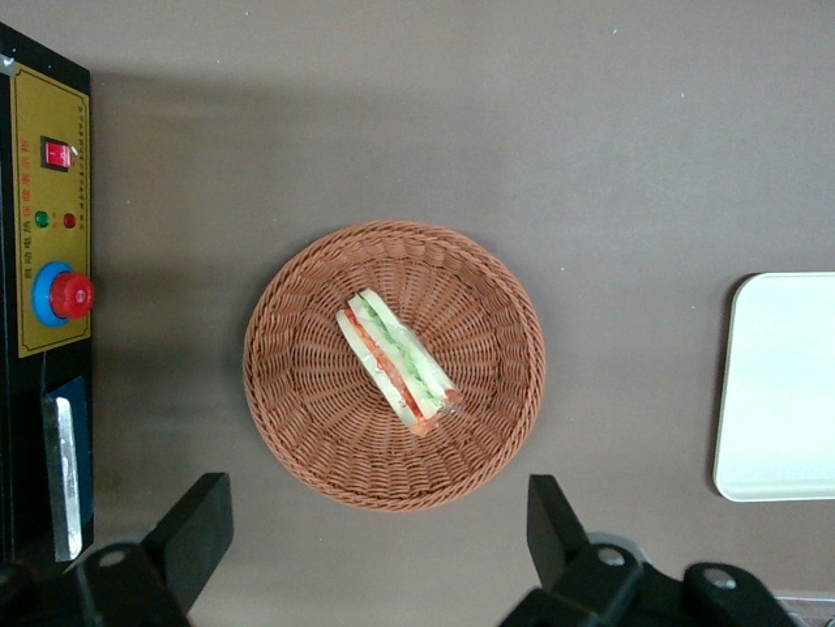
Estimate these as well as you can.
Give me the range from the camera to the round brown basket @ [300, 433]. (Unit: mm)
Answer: 526 mm
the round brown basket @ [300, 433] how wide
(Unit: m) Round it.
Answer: 0.29 m
